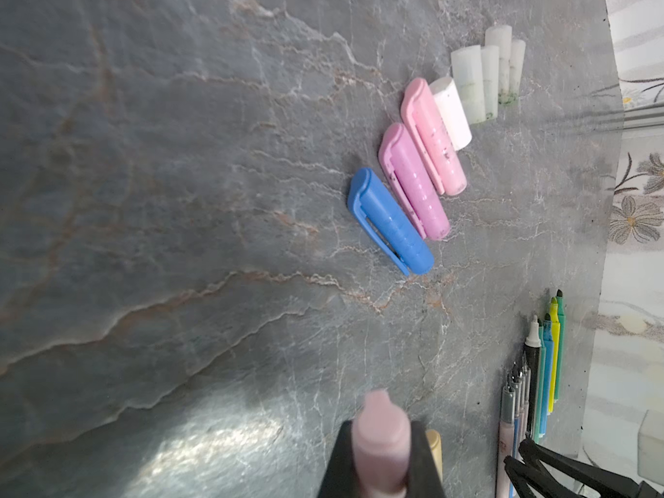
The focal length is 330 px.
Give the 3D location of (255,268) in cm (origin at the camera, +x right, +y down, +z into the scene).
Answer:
(-2.3, 0.6, 11.0)

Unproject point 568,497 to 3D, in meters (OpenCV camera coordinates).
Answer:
(0.167, 0.165, 0.207)

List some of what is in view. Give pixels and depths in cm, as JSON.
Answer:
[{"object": "mauve-pink pen cap", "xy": [381, 417], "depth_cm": 7.3}]

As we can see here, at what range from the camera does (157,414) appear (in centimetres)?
9.6

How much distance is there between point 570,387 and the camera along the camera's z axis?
1.477 ft

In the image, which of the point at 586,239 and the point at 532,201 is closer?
the point at 532,201

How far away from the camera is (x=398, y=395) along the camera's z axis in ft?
0.542

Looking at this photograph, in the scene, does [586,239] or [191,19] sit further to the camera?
[586,239]

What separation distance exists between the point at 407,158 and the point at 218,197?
0.078 metres

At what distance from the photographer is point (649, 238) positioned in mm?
585

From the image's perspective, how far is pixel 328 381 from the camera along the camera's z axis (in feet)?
0.439

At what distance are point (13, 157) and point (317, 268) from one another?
3.13 inches

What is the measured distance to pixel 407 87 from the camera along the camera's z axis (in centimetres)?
14.4

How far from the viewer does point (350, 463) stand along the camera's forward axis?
0.075 metres

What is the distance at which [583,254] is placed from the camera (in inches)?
16.86

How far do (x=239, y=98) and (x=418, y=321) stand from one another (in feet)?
0.417

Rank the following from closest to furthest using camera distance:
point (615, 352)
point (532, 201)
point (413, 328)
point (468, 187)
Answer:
point (413, 328) < point (468, 187) < point (532, 201) < point (615, 352)

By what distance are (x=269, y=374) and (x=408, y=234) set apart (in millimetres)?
75
